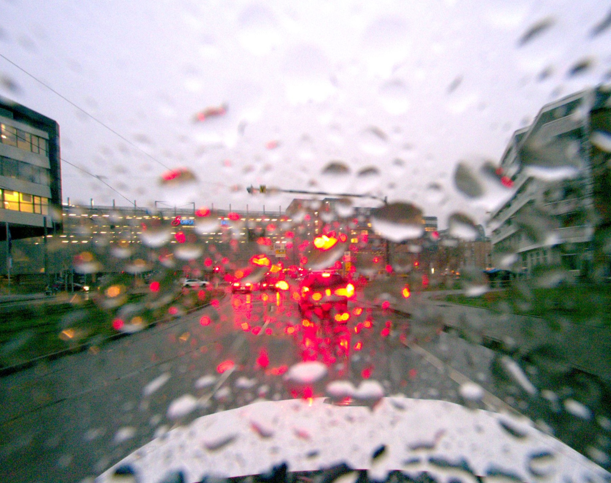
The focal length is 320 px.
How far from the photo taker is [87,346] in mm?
7380

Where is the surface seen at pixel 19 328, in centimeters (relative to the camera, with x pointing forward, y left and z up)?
(1114, 896, -280)

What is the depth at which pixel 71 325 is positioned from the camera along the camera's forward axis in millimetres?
11184

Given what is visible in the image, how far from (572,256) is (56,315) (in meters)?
45.1

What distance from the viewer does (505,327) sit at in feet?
23.8

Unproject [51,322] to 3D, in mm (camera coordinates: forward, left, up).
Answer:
(12748, 9191, -3012)

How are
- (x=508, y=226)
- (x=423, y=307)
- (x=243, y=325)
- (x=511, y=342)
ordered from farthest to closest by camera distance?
(x=508, y=226), (x=423, y=307), (x=243, y=325), (x=511, y=342)

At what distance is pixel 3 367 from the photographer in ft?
18.6

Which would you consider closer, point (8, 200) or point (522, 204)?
point (522, 204)

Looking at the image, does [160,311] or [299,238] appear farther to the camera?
[299,238]

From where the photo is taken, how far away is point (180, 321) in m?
11.5

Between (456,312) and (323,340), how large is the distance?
4.95 metres

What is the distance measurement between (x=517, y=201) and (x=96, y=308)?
48.5 meters

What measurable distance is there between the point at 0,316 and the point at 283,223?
39530mm

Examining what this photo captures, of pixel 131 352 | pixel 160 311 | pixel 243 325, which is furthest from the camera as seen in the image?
pixel 160 311

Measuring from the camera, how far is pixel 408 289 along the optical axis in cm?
2555

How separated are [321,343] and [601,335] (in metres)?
8.23

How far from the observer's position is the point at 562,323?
709 cm

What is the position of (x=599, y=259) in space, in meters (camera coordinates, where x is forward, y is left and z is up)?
(27.16, -28.27, -1.57)

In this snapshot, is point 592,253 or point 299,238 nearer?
point 592,253

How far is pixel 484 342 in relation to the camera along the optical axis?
6.47 meters

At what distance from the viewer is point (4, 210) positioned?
134ft

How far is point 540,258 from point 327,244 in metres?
27.8
